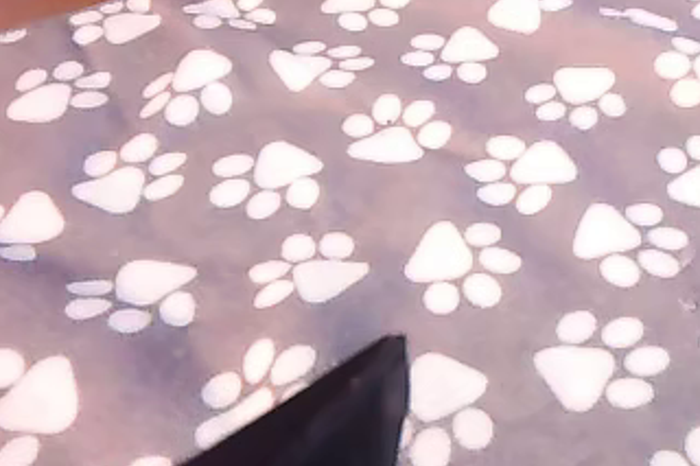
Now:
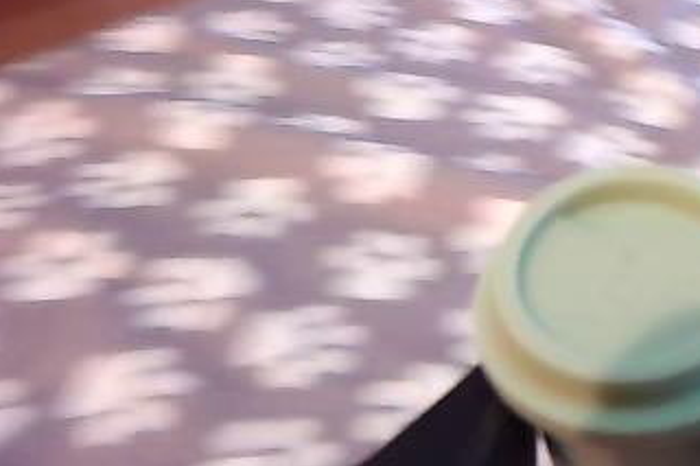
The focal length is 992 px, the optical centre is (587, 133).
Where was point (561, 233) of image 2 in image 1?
moved
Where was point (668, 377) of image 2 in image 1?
moved
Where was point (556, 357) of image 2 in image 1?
moved
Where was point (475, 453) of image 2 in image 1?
on the gripper
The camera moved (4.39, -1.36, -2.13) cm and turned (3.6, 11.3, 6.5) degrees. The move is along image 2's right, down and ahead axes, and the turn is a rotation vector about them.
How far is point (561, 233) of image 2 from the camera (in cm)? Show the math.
In image 1: it moved, so can't triangulate
Depth by eye ≈ 11.0 cm
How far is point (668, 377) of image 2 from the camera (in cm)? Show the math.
In image 1: it moved, so can't triangulate
Depth by eye ≈ 9.3 cm
